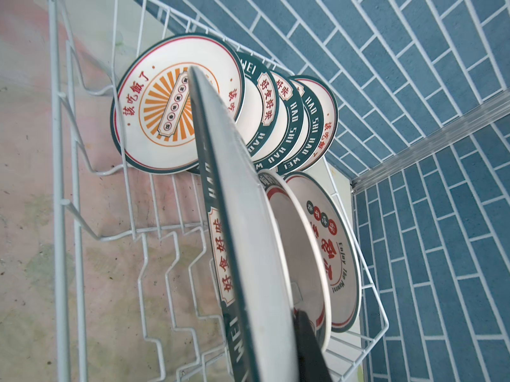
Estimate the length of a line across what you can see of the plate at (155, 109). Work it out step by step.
True size ≈ 18.1 cm
Edge pixels: (126, 158), (225, 44)
Size in the image = √((225 − 126)² + (158 − 44)²) = 151 px
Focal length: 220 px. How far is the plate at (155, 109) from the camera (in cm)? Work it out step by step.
Depth = focal length × true size / size in the image = 220 × 18.1 / 151 = 26.4 cm
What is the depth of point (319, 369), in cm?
6.4
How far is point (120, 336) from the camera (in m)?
0.215
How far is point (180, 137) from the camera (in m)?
0.268
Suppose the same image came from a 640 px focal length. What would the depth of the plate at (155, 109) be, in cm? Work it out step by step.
Depth = focal length × true size / size in the image = 640 × 18.1 / 151 = 76.7 cm
